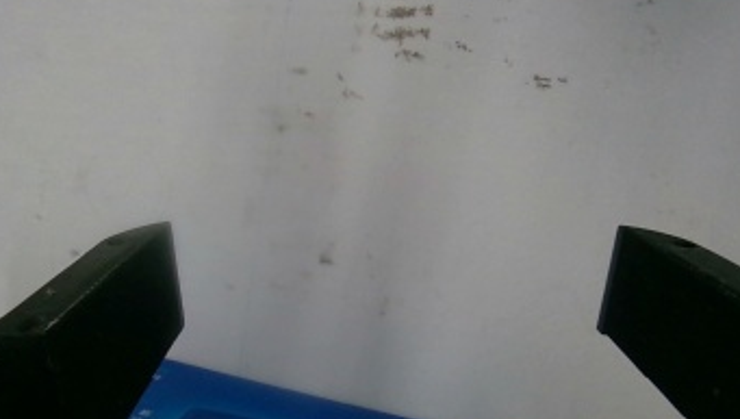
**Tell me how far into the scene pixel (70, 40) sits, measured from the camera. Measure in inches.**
10.5 in.

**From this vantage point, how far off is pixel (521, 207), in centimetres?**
24.7 cm.

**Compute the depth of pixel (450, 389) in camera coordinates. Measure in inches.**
10.0 in.

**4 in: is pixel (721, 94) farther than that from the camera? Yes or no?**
Yes.

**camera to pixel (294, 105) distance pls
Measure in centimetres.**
25.5 cm.

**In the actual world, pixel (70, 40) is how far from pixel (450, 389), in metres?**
0.294 m.

